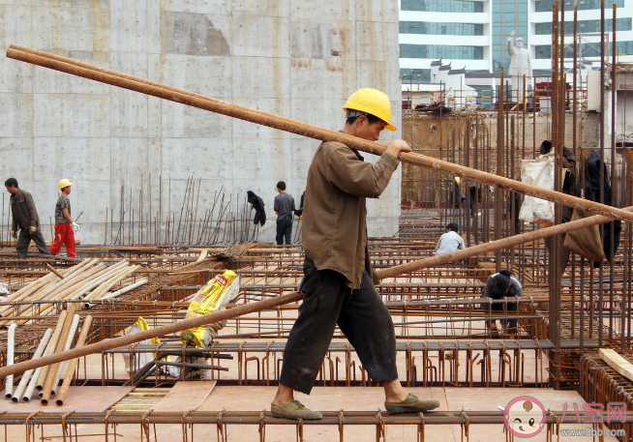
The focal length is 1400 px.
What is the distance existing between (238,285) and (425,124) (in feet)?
137

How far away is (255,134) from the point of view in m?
33.1

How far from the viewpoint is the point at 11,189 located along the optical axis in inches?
888

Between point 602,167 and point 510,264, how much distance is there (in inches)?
280

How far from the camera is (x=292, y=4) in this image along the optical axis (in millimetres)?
33312

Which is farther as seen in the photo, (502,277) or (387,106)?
(502,277)

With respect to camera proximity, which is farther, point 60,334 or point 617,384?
point 60,334

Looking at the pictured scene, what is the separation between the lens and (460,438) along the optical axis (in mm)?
7746

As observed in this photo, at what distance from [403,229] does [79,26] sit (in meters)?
9.02

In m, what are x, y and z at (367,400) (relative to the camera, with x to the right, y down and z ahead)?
(0.33, 1.17, 9.07)

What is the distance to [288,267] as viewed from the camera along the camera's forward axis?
18.6 metres

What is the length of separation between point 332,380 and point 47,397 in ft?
6.88

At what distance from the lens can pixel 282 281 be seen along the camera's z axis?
58.1ft

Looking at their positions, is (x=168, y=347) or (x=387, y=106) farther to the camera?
(x=168, y=347)

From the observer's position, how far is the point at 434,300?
42.3 ft

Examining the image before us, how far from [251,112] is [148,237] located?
2590cm

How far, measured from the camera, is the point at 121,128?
32250 millimetres

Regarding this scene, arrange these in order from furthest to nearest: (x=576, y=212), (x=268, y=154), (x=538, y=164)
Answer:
1. (x=268, y=154)
2. (x=538, y=164)
3. (x=576, y=212)

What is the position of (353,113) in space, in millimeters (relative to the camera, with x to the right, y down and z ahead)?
(186, -535, 6945)

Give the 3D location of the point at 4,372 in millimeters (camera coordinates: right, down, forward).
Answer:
(-1675, 815, 7484)

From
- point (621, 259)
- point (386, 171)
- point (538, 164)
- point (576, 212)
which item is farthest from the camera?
point (621, 259)

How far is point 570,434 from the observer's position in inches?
298

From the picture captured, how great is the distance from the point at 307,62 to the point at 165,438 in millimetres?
26183
